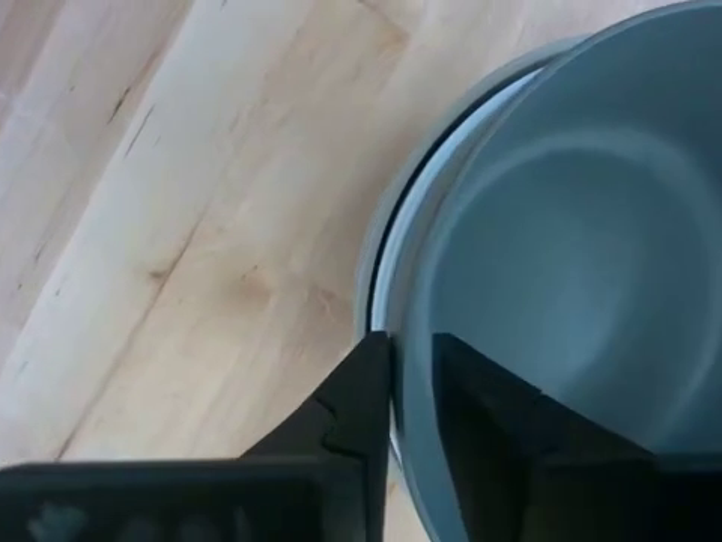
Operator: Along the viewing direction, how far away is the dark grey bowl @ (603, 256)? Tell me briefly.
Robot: Roughly 6.4 inches.
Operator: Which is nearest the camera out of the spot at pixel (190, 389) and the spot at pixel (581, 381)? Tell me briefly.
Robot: The nearer one is the spot at pixel (581, 381).
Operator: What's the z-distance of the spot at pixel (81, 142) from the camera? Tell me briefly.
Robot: 8.4 inches.
